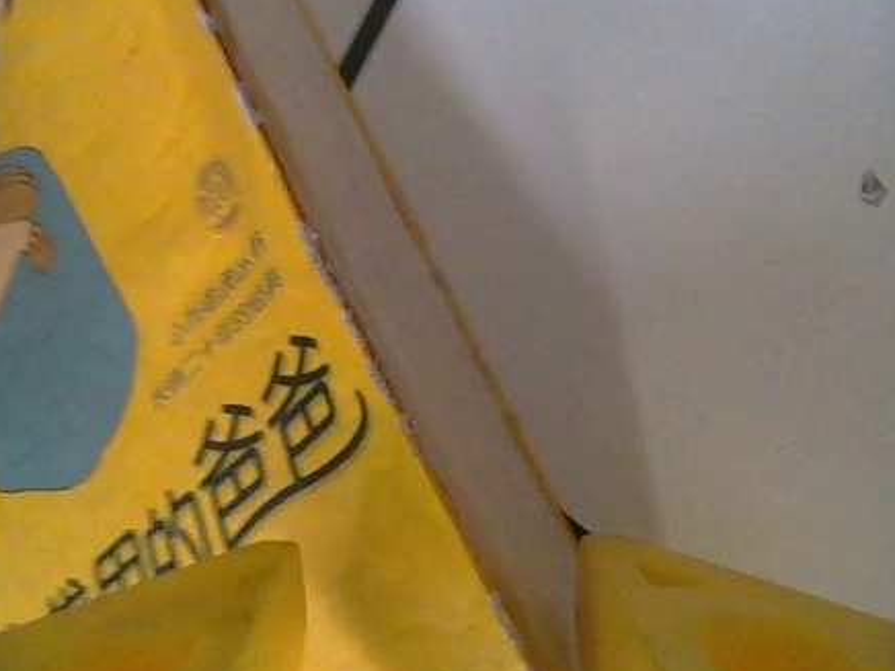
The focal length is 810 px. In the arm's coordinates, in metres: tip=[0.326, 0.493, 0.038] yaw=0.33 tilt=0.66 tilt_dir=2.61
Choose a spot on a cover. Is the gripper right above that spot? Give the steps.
Cover: pixel (29, 294)
Where the gripper would land: (437, 579)
Gap right in the image ≈ -0.071 m
Gap up in the image ≈ 0.034 m
Image right, in the arm's axes = (cos(yaw), sin(yaw)) = (cos(0.33), sin(0.33)) = (0.946, 0.324)
Image up, in the arm's axes = (-sin(yaw), cos(yaw)) = (-0.324, 0.946)
Move = gap right * image right + gap up * image up = -0.071 * (0.946, 0.324) + 0.034 * (-0.324, 0.946) = (-0.078, 0.009) m
Goal = tip + move = (0.326, 0.493) + (-0.078, 0.009) = (0.248, 0.502) m
Length of the move = sqrt((-0.078)^2 + 0.009^2) = 0.079 m
Lined up (within 0.02 m)? 0.079 >= 0.02, so no
